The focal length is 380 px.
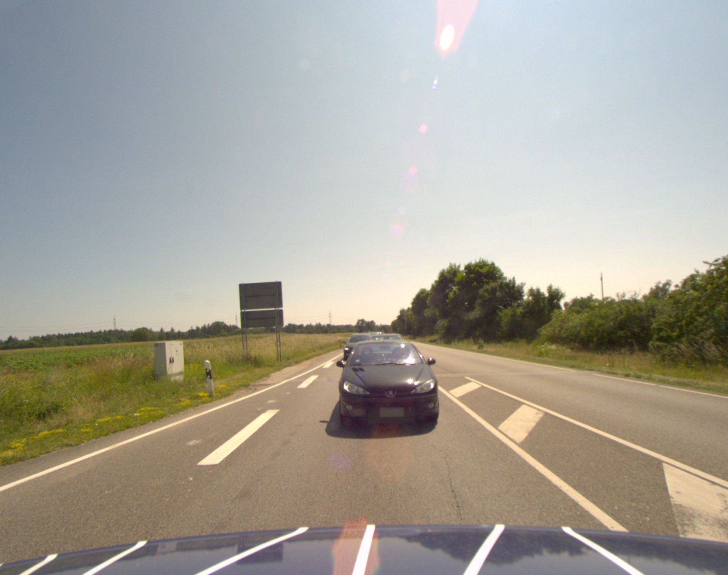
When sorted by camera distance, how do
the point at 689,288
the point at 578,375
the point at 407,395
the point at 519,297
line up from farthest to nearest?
the point at 519,297 → the point at 689,288 → the point at 578,375 → the point at 407,395

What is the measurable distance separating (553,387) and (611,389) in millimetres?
1357

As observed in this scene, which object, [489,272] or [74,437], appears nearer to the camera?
[74,437]

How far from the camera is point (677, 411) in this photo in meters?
6.89

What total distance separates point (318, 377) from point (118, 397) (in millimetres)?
6386

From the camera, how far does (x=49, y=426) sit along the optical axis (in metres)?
7.13

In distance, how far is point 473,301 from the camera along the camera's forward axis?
150 feet

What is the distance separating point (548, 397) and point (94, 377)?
13.0 metres

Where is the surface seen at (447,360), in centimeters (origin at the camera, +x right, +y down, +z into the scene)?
(440, 387, 1956)

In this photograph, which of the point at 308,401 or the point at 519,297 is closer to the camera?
the point at 308,401

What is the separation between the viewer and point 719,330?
1300 cm

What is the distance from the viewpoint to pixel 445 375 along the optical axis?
43.8 ft

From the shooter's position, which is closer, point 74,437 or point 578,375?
point 74,437

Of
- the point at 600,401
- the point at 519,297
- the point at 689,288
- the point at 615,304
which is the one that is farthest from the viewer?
the point at 519,297

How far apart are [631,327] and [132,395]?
21.0 metres

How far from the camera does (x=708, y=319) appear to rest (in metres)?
14.2

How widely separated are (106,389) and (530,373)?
1344 centimetres

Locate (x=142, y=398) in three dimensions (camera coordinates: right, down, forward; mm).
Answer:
(-6106, 3059, 10334)

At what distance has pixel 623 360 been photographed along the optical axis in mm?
16685

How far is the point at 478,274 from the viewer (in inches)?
1860

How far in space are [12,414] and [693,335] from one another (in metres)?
20.9

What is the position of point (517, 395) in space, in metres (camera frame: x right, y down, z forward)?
(3.68, 2.61, 8.83)

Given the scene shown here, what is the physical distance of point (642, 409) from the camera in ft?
23.7
